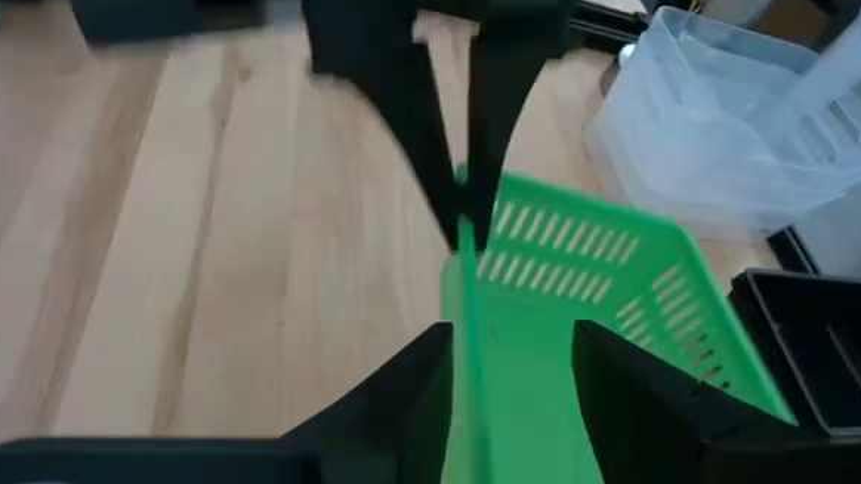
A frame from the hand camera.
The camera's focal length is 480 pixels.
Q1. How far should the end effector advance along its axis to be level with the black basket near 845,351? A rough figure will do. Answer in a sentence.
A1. The forward offset of the black basket near 845,351 from the gripper's fingertips along the gripper's axis is 24 cm.

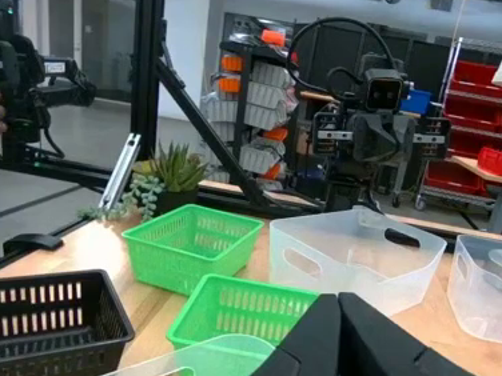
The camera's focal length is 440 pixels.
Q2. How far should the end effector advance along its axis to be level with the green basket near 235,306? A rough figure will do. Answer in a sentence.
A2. The forward offset of the green basket near 235,306 from the gripper's fingertips along the gripper's axis is 25 cm.

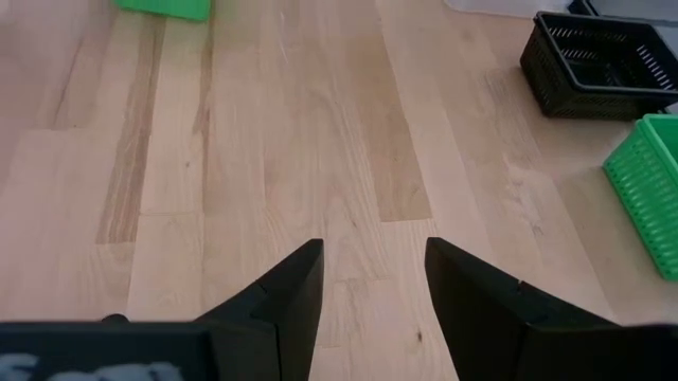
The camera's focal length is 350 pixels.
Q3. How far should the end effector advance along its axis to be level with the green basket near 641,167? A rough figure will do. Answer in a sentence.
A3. The forward offset of the green basket near 641,167 from the gripper's fingertips along the gripper's axis is 21 cm.

